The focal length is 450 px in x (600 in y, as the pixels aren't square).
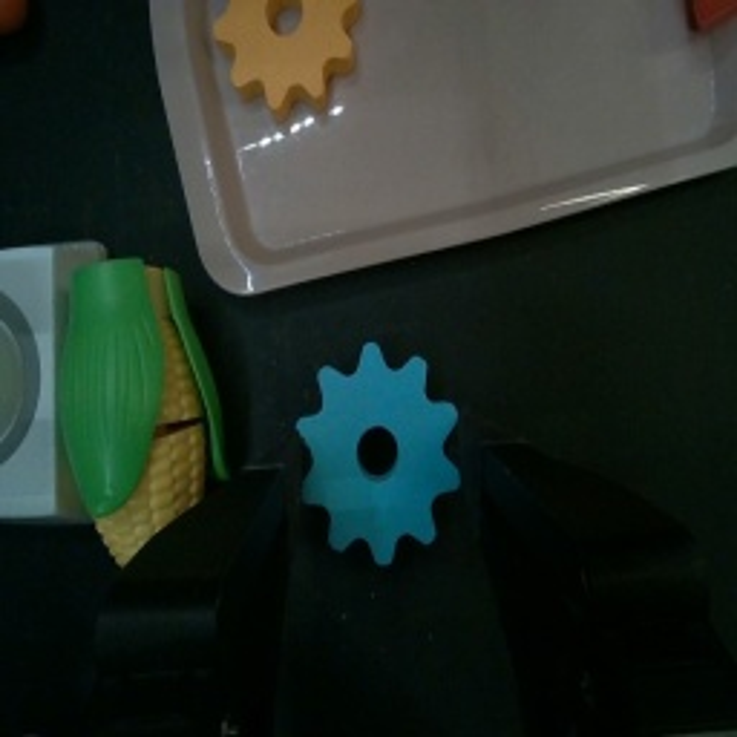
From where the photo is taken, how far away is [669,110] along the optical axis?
0.147 metres

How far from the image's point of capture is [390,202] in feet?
0.489

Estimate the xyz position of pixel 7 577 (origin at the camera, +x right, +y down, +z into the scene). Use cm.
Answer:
(-12.4, 5.3, 15.3)

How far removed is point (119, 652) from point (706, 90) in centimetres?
19.6

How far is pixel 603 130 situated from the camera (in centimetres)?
14.7

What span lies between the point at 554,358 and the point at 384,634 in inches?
3.61

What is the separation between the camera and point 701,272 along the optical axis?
151mm

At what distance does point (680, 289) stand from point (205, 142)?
162 mm

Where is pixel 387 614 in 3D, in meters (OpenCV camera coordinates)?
(0.006, 0.063, 0.155)

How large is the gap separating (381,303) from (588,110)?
8.3 cm

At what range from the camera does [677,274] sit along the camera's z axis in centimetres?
15.2

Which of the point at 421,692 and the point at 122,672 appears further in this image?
the point at 421,692

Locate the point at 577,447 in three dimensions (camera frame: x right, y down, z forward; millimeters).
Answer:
(70, 19, 152)

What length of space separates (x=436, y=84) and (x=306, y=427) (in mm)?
94

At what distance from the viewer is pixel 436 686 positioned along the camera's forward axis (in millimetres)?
154

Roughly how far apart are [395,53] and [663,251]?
0.103m

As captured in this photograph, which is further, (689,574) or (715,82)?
(715,82)

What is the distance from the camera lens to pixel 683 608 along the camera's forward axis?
0.237 feet

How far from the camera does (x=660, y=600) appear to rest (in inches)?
2.84

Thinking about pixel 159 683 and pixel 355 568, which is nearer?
pixel 159 683

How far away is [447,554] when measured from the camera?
0.155m
